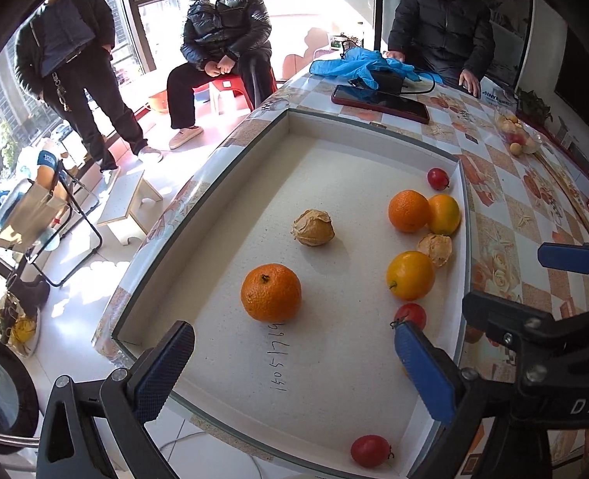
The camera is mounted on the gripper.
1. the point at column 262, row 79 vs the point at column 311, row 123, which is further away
point at column 262, row 79
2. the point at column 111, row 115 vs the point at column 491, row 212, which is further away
point at column 111, row 115
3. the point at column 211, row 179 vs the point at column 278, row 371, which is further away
point at column 211, row 179
